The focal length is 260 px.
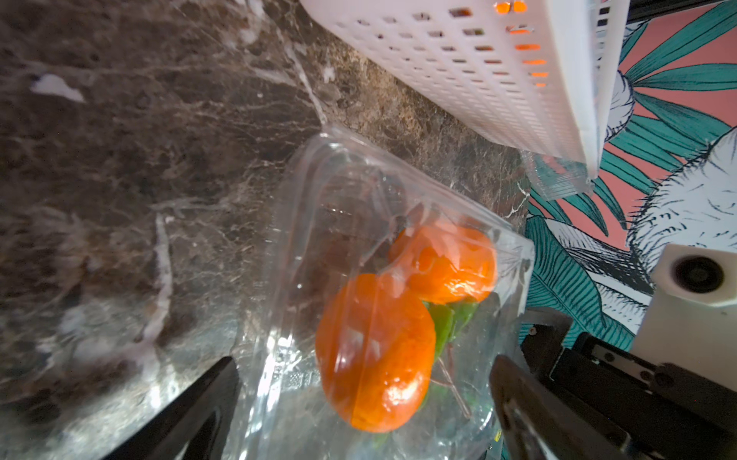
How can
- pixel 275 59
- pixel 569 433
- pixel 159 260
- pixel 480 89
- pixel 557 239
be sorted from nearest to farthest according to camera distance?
pixel 569 433
pixel 159 260
pixel 275 59
pixel 480 89
pixel 557 239

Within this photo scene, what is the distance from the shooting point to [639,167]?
481 mm

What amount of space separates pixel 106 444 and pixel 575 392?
0.802ft

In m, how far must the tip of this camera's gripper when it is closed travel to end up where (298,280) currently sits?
0.06

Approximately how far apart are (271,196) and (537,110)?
0.485 feet

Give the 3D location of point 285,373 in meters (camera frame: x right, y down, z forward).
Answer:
(-0.042, 0.077, 0.141)

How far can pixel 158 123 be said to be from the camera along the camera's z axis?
8.7 cm

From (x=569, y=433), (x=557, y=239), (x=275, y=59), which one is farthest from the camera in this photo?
(x=557, y=239)

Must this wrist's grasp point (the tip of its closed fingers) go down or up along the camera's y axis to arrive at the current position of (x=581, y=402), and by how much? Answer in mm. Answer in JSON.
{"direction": "down", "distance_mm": 55}

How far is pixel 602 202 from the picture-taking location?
0.52 m

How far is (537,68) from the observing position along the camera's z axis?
9.7 centimetres

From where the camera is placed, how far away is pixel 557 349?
0.615 feet

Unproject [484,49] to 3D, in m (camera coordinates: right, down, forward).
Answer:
(0.047, -0.063, 0.099)

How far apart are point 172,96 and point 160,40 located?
16mm

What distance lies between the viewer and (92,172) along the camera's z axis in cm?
7.8

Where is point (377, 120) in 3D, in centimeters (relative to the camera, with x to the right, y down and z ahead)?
(1.0, -6.2, 16.7)

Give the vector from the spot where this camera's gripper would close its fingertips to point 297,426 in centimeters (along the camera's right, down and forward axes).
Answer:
(-3.8, 6.2, 5.7)

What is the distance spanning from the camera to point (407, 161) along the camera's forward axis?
0.20m

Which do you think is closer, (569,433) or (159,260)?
(569,433)

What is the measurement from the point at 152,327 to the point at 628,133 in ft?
2.38

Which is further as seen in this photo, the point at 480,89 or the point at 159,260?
the point at 480,89

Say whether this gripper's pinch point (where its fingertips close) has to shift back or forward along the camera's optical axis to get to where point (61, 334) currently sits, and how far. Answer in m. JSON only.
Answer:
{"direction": "back", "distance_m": 0.018}

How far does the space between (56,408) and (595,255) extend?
73.6 cm

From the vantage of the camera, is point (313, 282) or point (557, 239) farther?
point (557, 239)

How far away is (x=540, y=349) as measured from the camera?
18.4 centimetres

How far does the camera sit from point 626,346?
0.52 meters

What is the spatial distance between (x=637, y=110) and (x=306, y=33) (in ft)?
2.14
